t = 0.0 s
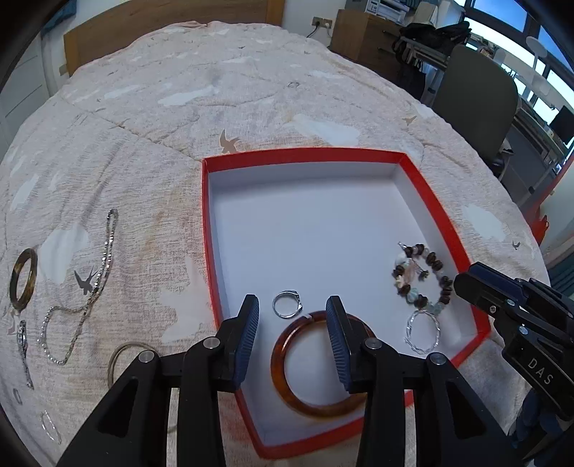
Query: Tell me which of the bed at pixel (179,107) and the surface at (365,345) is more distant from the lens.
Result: My answer is the bed at pixel (179,107).
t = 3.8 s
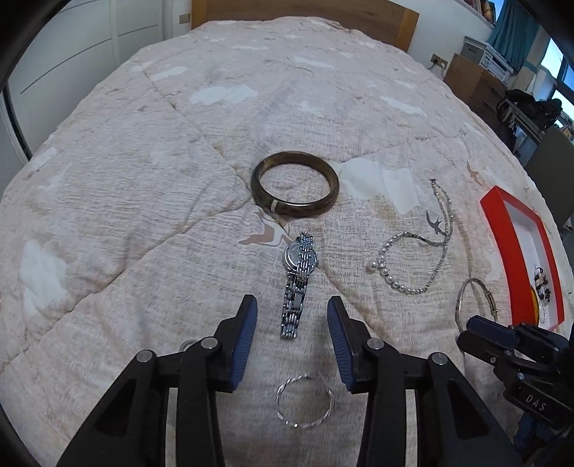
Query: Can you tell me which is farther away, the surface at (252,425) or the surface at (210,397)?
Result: The surface at (252,425) is further.
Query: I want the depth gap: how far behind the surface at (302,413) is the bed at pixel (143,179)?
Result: My estimate is 4.9 cm.
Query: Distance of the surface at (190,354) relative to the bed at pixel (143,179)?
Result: Around 16.3 cm, point to point.
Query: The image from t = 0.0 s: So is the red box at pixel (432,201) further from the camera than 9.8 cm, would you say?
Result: yes
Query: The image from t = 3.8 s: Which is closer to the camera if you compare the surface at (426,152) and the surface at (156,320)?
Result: The surface at (156,320) sits closer.
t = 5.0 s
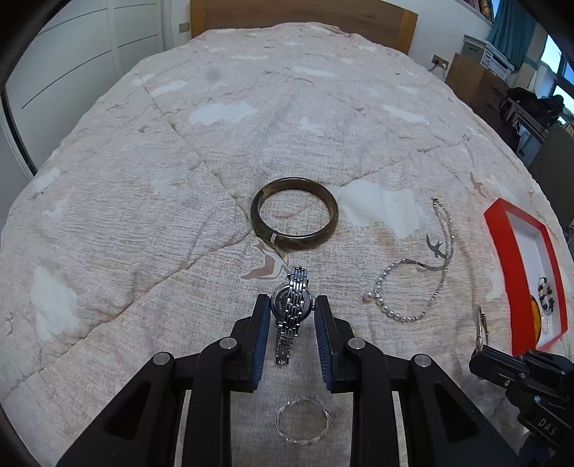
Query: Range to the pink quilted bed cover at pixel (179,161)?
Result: It's roughly 21.0 cm from the lens.
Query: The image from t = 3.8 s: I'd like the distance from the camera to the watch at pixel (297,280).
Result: About 14.2 cm.
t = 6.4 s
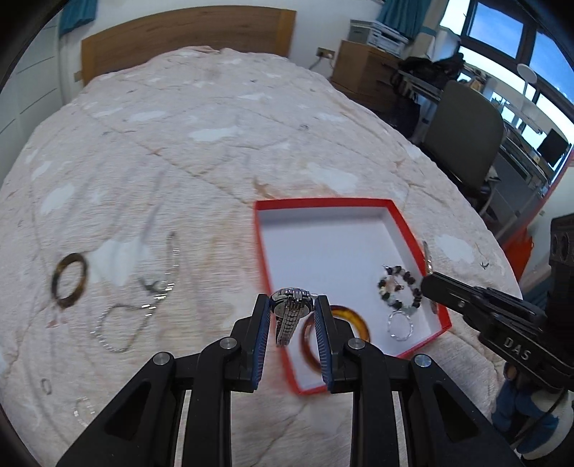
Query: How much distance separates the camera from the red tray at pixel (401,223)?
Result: About 28.9 cm.
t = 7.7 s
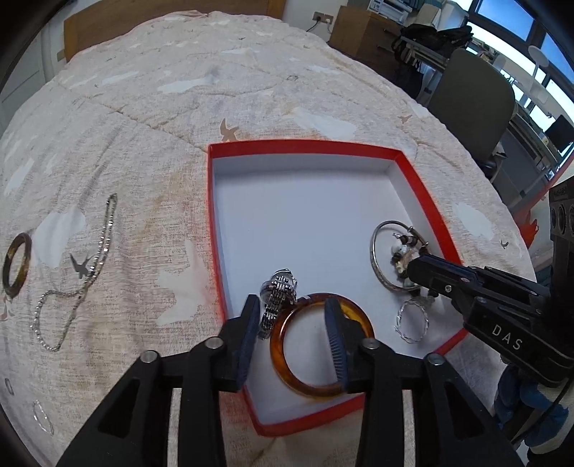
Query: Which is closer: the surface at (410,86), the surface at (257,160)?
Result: That's the surface at (257,160).
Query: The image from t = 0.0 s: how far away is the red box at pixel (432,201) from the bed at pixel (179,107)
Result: Straight line: 38.0 cm.
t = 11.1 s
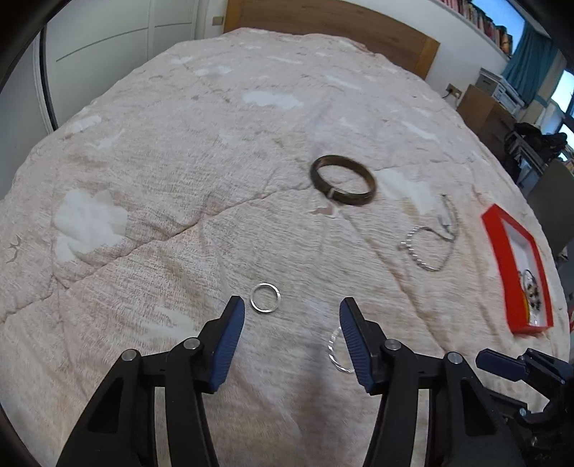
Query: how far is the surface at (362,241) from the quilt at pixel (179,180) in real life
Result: I get 17.1 cm.
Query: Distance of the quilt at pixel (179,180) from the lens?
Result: Roughly 17.3 cm from the viewpoint.
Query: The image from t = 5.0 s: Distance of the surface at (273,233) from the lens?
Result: The surface at (273,233) sits about 17.0 cm away.
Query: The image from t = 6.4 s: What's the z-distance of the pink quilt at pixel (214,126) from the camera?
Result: Close to 43.3 cm.
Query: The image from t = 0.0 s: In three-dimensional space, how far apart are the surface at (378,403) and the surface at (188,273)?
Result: 14.0 cm
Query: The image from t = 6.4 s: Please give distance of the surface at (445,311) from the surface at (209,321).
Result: Roughly 27.3 cm in a straight line.
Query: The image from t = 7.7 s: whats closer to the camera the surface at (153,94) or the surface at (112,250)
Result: The surface at (112,250).
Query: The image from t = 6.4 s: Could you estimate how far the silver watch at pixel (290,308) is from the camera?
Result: Estimated at 12.3 cm.
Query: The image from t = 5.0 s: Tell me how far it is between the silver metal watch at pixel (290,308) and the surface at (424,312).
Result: It comes to 11.5 cm.
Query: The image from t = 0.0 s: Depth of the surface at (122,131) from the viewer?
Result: Roughly 23.4 cm from the viewpoint.
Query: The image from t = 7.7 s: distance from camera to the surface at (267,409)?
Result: The camera is 11.2 cm from the surface at (267,409).
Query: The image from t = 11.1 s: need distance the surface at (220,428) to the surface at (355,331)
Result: Looks like 10.6 cm.
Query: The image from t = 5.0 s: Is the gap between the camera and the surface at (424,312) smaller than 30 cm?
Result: yes
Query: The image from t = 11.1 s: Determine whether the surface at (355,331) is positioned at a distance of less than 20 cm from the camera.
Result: yes
